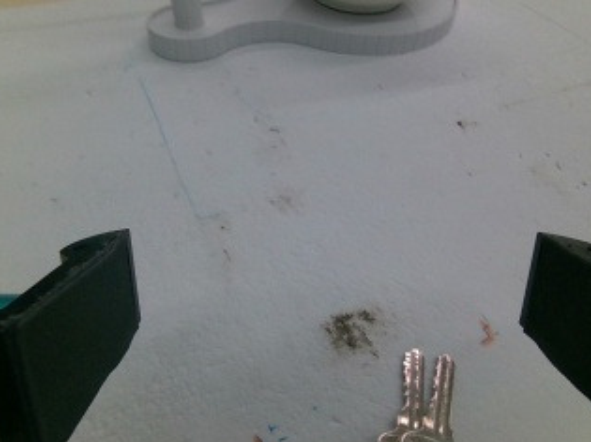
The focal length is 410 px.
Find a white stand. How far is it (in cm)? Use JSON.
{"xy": [194, 34], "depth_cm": 27.9}
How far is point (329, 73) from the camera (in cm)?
28.1
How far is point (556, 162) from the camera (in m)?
0.23
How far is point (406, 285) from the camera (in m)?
0.18
